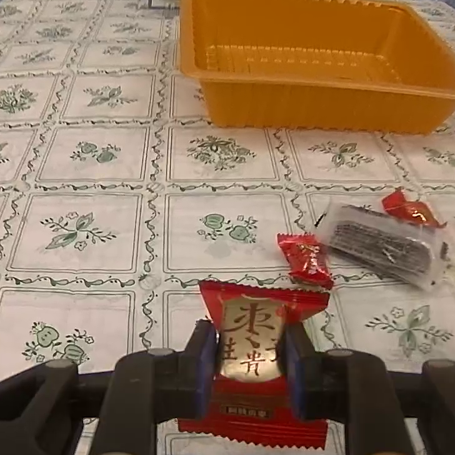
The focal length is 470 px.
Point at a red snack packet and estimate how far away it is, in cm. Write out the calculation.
Location: (304, 253)
Edges: (290, 267), (324, 253)
Span in the image = √((324 - 290)² + (267 - 253)²) = 37 px
Actual span ≈ 2.3 cm
Depth = focal length · actual span / span in the image = 470 · 2.3 / 37 = 29.2 cm
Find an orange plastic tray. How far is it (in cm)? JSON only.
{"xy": [273, 58], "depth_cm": 49.3}
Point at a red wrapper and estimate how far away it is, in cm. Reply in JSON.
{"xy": [245, 411], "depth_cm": 14.2}
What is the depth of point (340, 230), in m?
0.291
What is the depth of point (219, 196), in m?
0.333
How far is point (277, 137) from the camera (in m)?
0.394
